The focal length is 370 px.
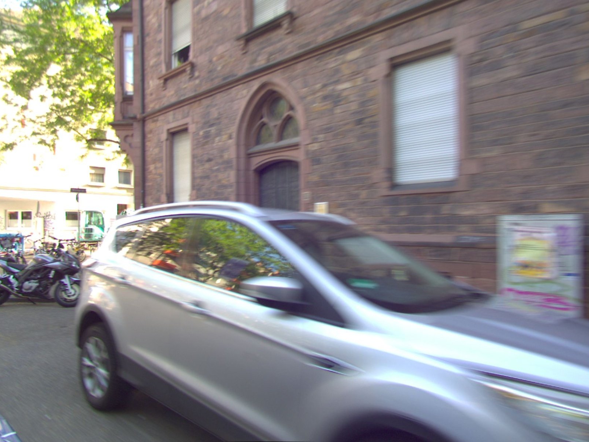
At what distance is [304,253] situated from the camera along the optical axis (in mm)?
3490

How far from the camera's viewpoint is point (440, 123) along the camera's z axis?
585cm

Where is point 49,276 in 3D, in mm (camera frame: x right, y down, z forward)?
(-4842, 1071, 6959)

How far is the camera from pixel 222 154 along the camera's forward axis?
8583 millimetres

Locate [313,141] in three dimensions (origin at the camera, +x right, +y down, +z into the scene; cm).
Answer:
(34, -148, 702)

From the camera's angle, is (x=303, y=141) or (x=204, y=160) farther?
(x=204, y=160)

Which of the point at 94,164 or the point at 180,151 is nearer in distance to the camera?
the point at 180,151

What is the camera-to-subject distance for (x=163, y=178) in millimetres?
10080

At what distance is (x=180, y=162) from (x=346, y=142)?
17.4ft

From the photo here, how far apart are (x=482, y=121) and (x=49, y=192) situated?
26.7 metres

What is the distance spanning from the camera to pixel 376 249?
9.07 feet

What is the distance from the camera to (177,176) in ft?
32.9

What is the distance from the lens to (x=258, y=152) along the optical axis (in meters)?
8.22

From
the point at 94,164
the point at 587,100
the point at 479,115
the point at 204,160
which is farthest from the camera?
the point at 94,164

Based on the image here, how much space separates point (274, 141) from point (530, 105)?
4.76 metres

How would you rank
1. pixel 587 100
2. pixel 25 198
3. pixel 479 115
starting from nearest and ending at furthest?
pixel 587 100
pixel 479 115
pixel 25 198

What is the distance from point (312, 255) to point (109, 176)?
27.4 m

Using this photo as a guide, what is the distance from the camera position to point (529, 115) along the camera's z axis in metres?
4.97

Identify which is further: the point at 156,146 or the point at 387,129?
the point at 156,146

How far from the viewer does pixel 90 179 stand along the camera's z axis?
26.0 m

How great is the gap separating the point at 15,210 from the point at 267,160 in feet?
79.6

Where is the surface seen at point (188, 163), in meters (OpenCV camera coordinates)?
(-2.86, -1.51, 9.72)

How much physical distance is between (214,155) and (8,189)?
2100 centimetres
